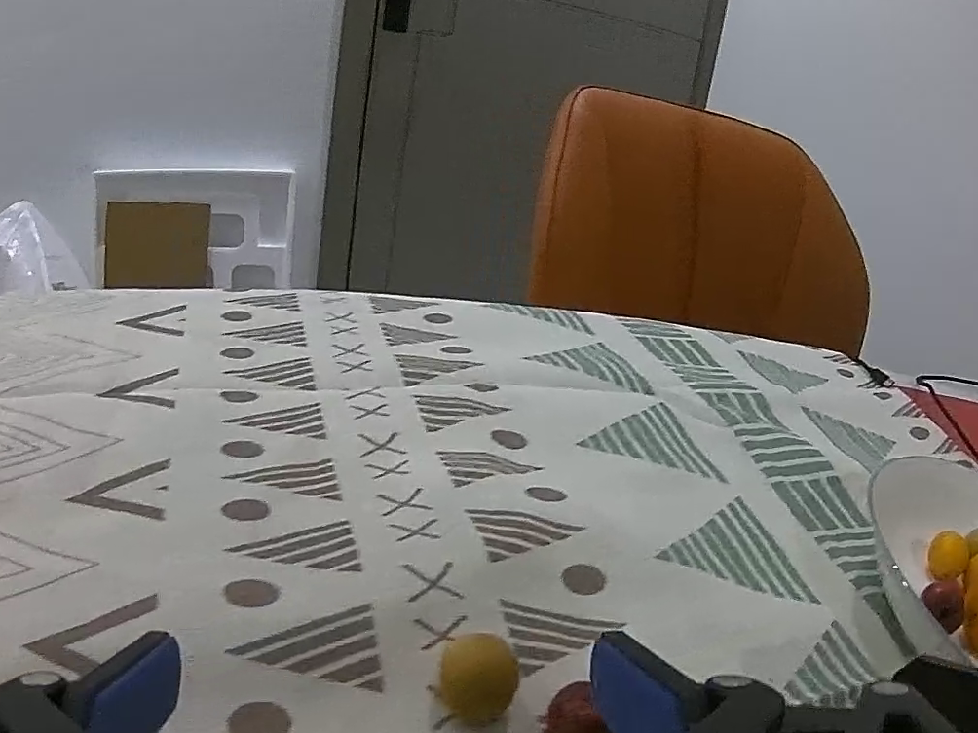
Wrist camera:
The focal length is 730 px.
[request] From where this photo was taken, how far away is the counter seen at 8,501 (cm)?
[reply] 26.5 centimetres
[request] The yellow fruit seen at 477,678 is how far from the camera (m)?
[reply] 0.206 metres
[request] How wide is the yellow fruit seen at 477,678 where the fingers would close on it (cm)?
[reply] 2.5 centimetres
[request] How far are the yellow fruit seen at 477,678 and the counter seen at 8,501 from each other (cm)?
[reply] 19.5 centimetres
